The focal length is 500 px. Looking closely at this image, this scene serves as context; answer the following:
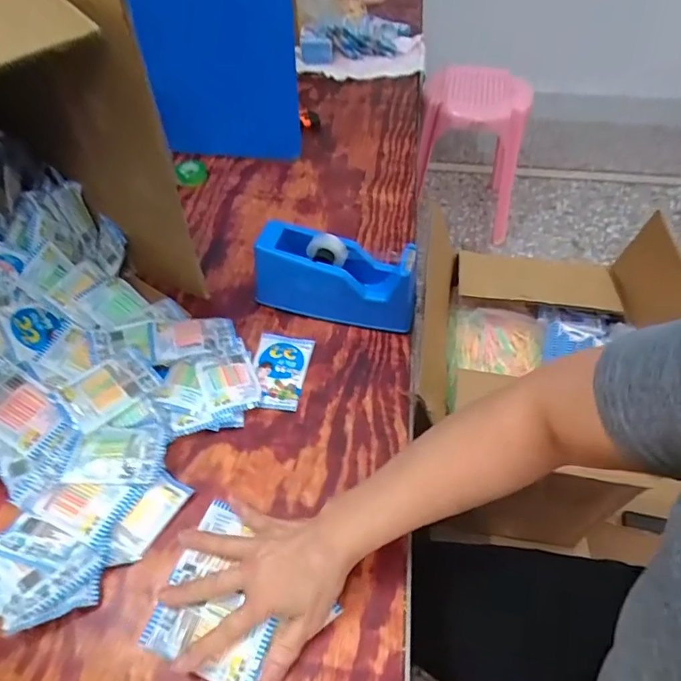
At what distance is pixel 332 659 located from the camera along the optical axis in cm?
42.3

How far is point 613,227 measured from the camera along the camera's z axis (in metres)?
1.802

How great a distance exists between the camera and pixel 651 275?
734mm

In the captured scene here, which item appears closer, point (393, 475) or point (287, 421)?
point (393, 475)

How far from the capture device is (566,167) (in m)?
2.183

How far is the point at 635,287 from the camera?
749 mm

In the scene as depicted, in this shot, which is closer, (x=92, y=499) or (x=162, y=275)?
(x=92, y=499)

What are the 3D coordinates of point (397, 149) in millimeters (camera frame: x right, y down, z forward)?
(111, -369, 974)

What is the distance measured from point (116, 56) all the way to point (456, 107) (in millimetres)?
1358

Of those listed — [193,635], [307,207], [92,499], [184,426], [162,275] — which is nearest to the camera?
[193,635]

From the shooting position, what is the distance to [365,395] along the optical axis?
23.20 inches

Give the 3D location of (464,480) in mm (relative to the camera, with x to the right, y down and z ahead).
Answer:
(94, 106, 382)

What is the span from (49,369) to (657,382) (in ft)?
1.903

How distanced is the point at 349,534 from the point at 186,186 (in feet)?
2.274

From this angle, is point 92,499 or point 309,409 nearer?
point 92,499

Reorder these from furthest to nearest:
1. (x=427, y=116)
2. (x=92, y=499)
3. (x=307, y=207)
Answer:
(x=427, y=116) → (x=307, y=207) → (x=92, y=499)

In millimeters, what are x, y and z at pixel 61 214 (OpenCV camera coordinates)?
(-354, -160, 641)

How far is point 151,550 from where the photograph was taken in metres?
0.480

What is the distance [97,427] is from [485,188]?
6.539ft

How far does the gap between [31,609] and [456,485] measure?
0.370 metres

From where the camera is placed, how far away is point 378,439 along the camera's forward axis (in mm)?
551

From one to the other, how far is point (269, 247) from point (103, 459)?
301mm

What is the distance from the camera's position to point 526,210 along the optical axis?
1.955 m
